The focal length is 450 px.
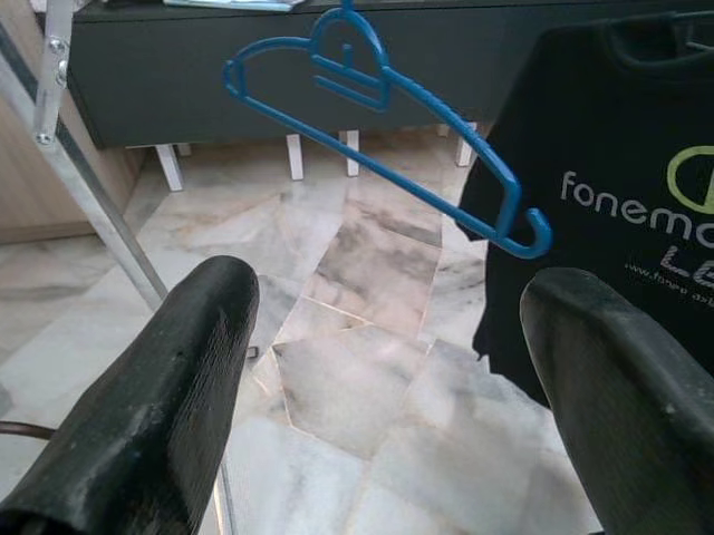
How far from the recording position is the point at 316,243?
1285 millimetres

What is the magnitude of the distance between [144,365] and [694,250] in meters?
0.548

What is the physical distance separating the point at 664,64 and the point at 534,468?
708 mm

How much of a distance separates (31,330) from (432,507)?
97.0cm

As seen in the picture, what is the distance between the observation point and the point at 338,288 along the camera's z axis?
115.5 centimetres

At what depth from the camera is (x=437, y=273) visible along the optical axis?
1.199 m

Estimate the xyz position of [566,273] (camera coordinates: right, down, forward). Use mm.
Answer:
(44, 0, 94)

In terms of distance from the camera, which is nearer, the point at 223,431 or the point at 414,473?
the point at 223,431

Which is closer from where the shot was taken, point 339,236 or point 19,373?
point 19,373

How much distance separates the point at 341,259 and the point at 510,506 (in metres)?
0.713

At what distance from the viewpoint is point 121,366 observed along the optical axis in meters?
0.063

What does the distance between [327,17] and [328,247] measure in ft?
3.187

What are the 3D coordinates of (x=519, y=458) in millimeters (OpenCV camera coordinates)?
(308, 354, 837)

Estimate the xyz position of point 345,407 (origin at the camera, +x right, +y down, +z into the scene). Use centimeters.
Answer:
(-2.2, 27.8, 91.1)

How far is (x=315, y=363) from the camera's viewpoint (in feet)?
3.238

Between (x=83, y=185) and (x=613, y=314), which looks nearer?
(x=613, y=314)

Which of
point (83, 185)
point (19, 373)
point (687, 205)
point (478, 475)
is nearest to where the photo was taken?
point (83, 185)

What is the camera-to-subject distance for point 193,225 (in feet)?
4.382

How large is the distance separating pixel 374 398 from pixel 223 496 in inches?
14.76

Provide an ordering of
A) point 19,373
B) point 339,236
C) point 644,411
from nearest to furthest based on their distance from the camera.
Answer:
point 644,411
point 19,373
point 339,236

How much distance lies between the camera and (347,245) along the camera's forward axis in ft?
4.195

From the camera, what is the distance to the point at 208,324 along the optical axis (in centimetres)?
7.3

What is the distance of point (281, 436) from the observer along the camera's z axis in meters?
0.864
